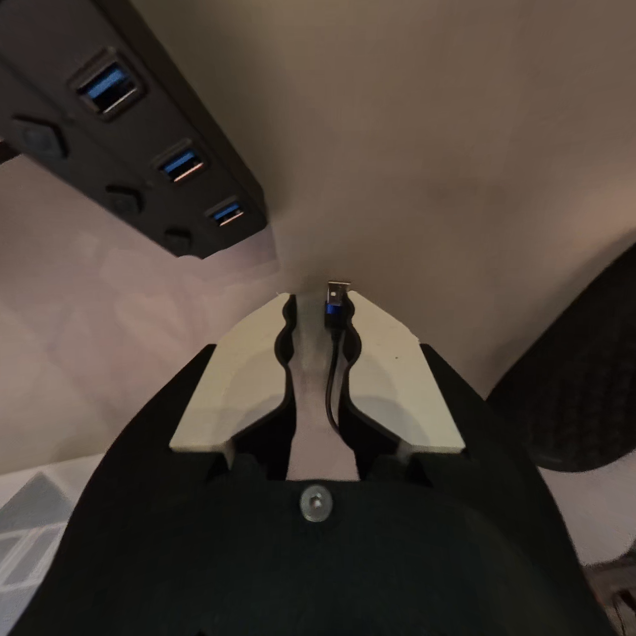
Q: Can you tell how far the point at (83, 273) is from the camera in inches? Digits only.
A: 5
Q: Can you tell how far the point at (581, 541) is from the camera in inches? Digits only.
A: 12
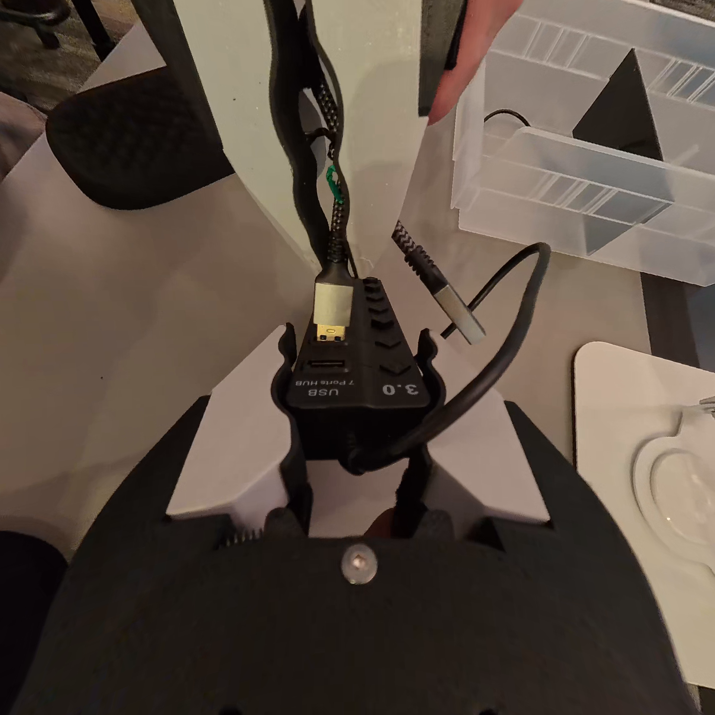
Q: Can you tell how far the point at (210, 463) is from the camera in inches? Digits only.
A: 3
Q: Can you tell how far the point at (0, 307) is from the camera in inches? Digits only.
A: 8
